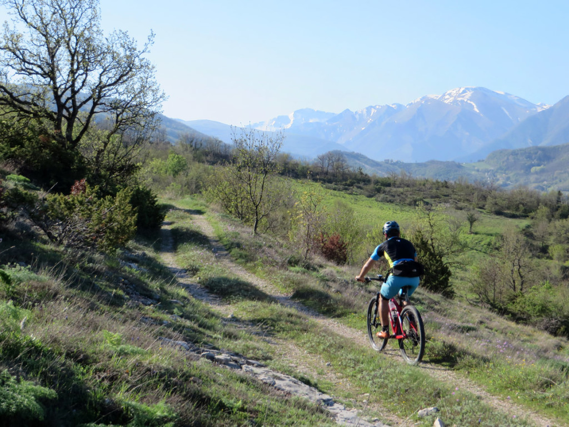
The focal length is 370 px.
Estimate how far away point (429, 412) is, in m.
5.328
